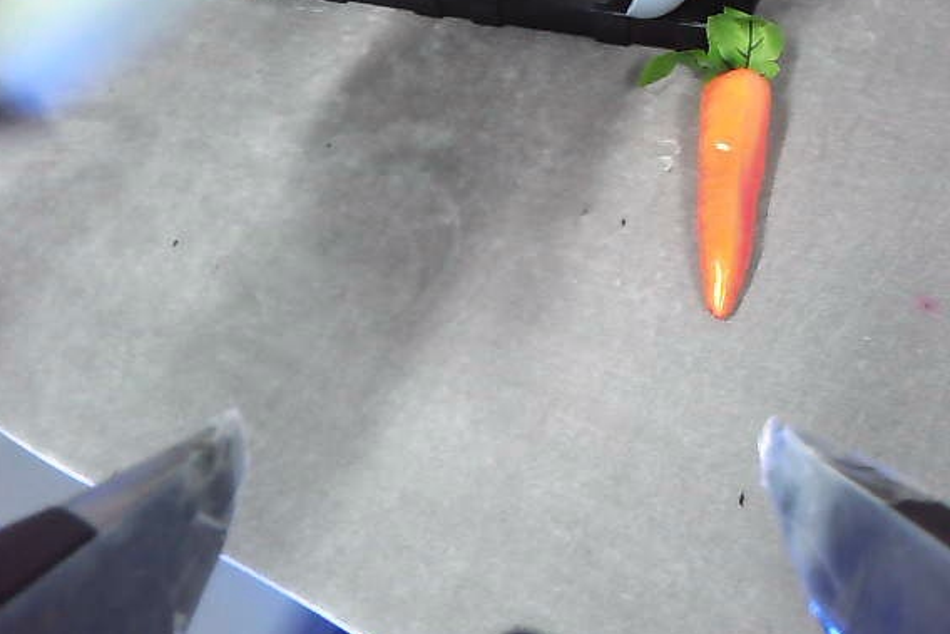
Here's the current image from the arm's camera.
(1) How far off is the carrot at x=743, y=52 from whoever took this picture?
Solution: 42.9 cm
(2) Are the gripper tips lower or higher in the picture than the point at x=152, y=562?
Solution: higher
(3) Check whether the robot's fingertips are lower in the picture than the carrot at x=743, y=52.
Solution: yes
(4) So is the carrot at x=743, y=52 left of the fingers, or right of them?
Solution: right
